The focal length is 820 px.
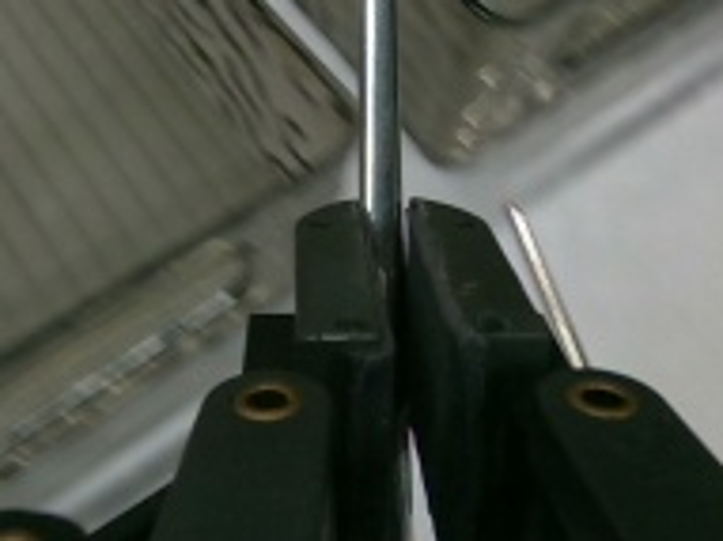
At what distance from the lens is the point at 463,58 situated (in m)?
0.217

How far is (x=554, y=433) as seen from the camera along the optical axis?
2.67 inches

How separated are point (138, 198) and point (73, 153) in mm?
27

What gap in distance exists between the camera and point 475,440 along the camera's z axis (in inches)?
3.00

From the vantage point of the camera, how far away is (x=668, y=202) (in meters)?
0.272

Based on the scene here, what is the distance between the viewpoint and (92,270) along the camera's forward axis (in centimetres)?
24.2

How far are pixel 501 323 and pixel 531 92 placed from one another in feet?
0.618

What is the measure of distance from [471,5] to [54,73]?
147mm

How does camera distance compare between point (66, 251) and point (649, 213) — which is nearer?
point (66, 251)

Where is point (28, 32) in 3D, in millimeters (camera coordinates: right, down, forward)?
(-115, -82, 272)

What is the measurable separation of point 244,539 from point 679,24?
0.939 feet

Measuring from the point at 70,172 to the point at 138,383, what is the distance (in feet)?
0.258

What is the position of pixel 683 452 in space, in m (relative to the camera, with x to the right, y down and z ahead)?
(0.025, 0.014, 0.065)

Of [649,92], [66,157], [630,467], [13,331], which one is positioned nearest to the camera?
[630,467]

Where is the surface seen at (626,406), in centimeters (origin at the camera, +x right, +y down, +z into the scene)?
(2.2, 1.1, 7.2)

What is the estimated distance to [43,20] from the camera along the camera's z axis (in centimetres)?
27.5

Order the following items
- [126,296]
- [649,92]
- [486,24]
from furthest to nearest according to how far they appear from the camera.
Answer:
[649,92]
[486,24]
[126,296]

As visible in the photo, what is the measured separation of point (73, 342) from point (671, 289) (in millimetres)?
181

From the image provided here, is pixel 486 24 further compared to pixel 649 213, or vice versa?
pixel 649 213

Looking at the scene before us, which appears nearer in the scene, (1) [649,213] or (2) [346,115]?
(2) [346,115]

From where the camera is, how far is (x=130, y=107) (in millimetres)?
265

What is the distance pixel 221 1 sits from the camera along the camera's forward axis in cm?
20.9

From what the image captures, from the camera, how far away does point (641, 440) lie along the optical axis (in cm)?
6.7
